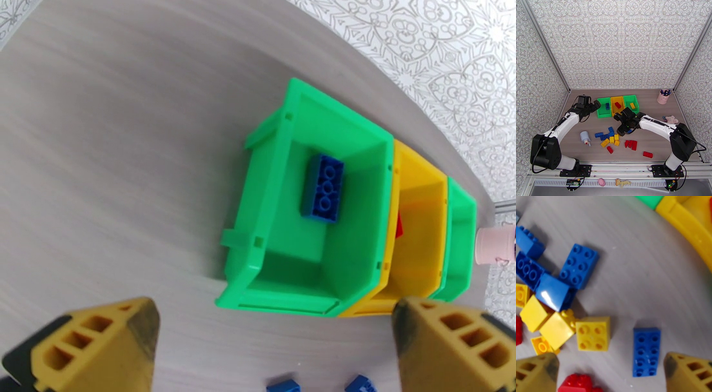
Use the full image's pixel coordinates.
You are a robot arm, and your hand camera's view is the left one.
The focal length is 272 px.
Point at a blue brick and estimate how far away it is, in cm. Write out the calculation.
Position in the image: (323, 188)
Edges: (319, 219), (328, 155)
Size in the image = sqrt((328 - 319)^2 + (219 - 155)^2) = 65 px
Physical size: about 6.4 cm
Distance from the camera = focal length * physical size / size in the image = 272 * 6.4 / 65 = 26.8 cm
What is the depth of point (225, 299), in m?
0.19
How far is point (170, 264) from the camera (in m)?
0.21
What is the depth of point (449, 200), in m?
0.28
